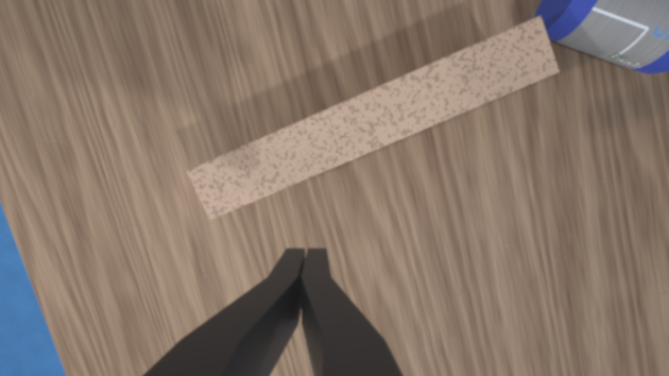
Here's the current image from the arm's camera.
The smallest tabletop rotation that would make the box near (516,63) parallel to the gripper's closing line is 23°.
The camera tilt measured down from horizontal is 82°.
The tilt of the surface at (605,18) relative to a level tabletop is 33°.
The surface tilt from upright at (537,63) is 90°.
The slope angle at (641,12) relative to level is 11°.
